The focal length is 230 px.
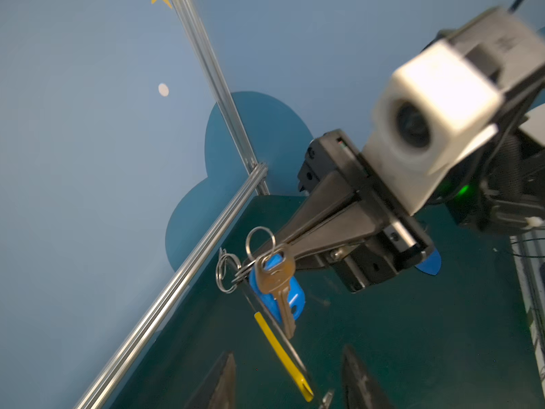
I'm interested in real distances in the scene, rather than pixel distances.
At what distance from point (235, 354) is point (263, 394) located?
9.8cm

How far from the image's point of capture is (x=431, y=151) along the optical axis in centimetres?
7.8

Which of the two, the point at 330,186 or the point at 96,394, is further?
the point at 96,394

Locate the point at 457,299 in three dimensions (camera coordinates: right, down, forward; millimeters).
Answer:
(351, 166, 397)

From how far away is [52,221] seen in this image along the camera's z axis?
401 mm

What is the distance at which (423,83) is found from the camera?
0.239ft

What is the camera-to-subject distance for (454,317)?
37.8 cm

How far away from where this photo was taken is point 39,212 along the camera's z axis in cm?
38.8

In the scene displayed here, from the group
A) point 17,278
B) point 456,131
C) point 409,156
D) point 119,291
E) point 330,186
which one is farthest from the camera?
point 119,291

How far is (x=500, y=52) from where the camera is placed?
0.071m

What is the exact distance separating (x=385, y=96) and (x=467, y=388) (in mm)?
450

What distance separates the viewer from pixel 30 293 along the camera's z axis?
0.379 meters

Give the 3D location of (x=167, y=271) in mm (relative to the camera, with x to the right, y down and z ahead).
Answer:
(-264, 160, 586)

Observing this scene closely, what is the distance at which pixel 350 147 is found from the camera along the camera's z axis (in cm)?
15.1

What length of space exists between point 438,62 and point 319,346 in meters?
0.459

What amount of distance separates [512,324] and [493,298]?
0.044 meters

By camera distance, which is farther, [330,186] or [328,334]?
[328,334]

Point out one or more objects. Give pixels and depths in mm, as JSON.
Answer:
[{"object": "keys", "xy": [276, 283], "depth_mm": 110}, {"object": "blue tag", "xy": [296, 295], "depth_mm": 121}]
